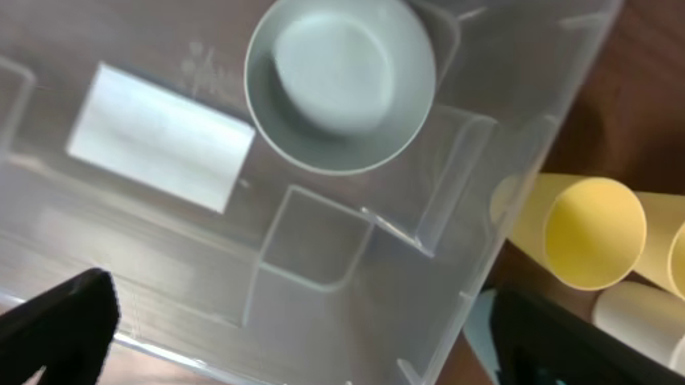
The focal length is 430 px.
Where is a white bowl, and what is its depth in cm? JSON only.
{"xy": [341, 78], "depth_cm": 32.9}
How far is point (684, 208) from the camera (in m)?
0.300
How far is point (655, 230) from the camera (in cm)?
30.2
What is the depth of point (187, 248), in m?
0.338
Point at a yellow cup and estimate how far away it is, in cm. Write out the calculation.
Position in the image: (579, 230)
Endpoints: (559, 278), (606, 179)
Span in the image = sqrt((606 - 559)^2 + (278 - 179)^2) = 110 px
True span ≈ 7.4 cm
Distance = focal length * true span / span in the image = 430 * 7.4 / 110 = 28.9 cm
